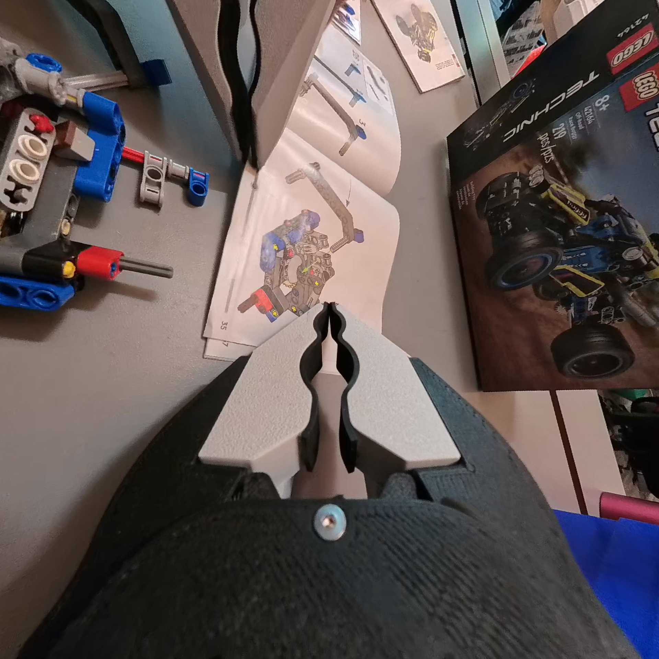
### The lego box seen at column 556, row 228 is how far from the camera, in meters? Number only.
0.193

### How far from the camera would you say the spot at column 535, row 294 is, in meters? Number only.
0.201

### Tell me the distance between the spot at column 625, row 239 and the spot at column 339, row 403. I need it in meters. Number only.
0.196

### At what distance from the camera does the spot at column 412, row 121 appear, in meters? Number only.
0.257

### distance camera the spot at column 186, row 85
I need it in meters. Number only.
0.137

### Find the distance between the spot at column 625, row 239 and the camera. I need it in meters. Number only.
0.165

